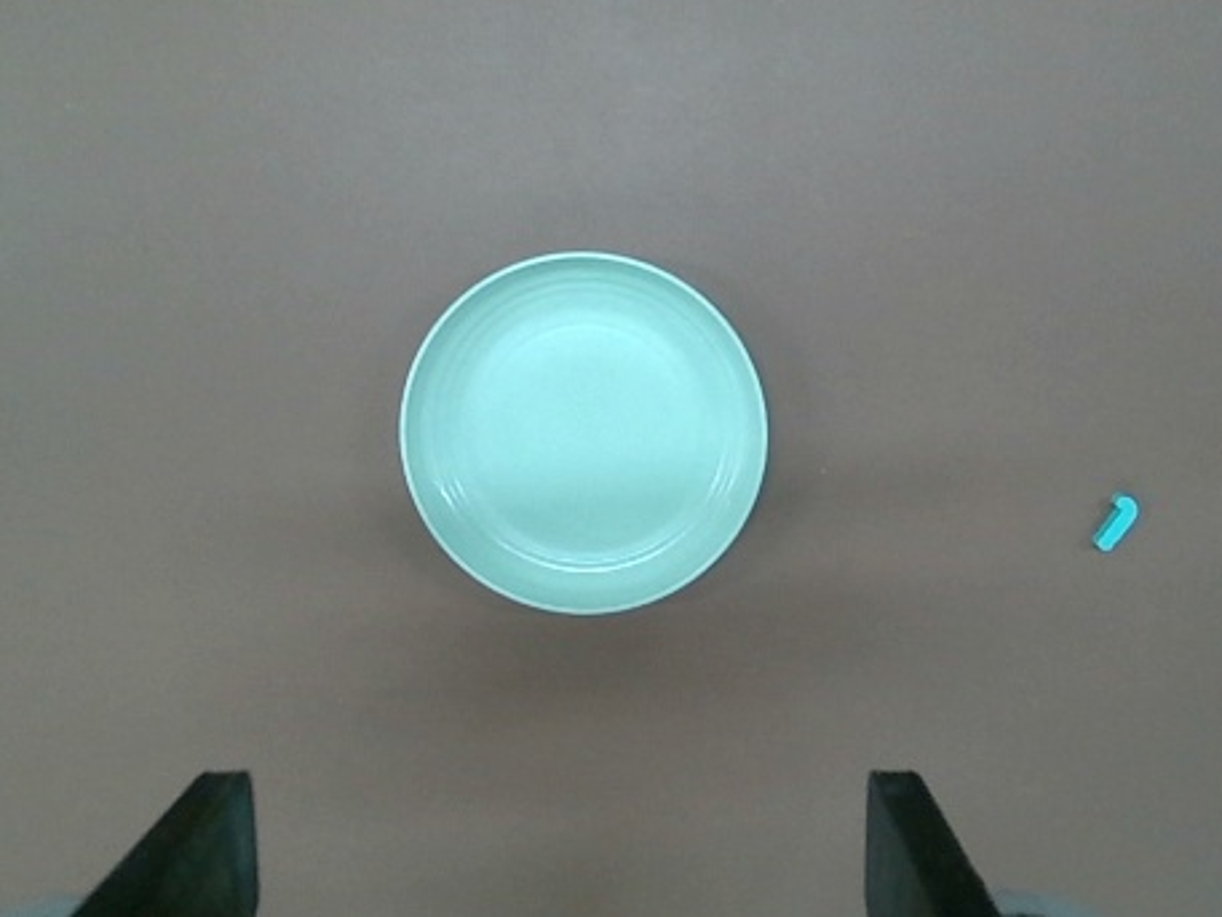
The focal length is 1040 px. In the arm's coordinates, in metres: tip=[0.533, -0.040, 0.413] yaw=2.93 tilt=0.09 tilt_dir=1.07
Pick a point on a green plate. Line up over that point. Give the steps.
Green plate: at (581, 405)
Going straight down, the gripper lands at: (628, 386)
Offset right in the image ≈ -0.026 m
Offset up in the image ≈ -0.010 m
Image right, in the arm's axes = (cos(yaw), sin(yaw)) = (cos(2.93), sin(2.93)) = (-0.978, 0.210)
Image up, in the arm's axes = (-sin(yaw), cos(yaw)) = (-0.210, -0.978)
Move = offset right · image right + offset up · image up = -0.026 · (-0.978, 0.210) + (-0.010) · (-0.210, -0.978) = (0.028, 0.004) m
Target = tip + move = (0.533, -0.040) + (0.028, 0.004) = (0.561, -0.036) m
Distance to move = √(0.028² + 0.004²) = 0.028 m
Lined up before the move (within 0.02 m)? 0.028 ≥ 0.02, so no
